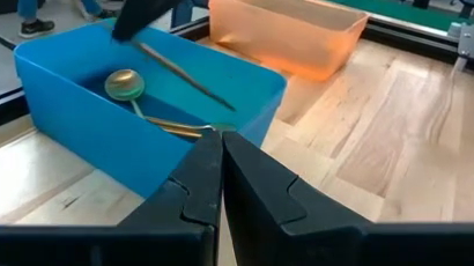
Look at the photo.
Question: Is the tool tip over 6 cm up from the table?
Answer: yes

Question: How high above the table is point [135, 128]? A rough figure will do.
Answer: 6 cm

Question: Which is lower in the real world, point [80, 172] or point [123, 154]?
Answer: point [80, 172]

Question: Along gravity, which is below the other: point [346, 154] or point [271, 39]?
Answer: point [346, 154]

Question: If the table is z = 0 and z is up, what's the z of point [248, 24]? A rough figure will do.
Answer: 4 cm

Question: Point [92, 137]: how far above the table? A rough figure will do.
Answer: 3 cm

